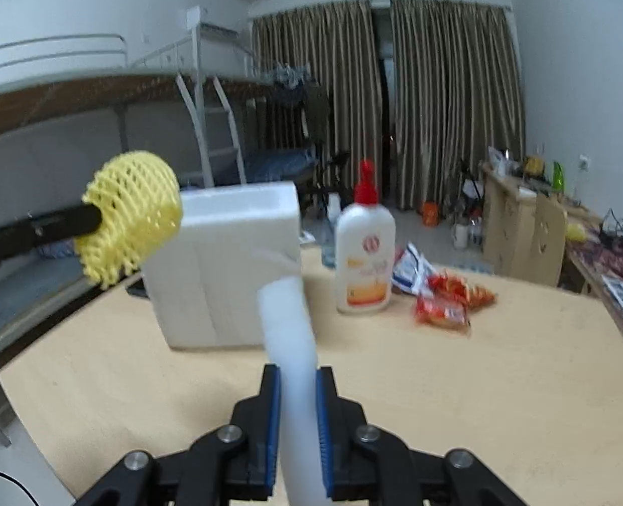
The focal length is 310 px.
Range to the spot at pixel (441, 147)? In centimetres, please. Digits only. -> 312.6
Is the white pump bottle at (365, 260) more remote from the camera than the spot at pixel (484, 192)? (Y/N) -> N
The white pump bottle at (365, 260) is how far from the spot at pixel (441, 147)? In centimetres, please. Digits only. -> 331.8
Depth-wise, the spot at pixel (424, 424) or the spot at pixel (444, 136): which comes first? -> spot at pixel (424, 424)
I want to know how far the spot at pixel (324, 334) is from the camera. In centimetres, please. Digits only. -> 36.7
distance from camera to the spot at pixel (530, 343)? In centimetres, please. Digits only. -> 32.4
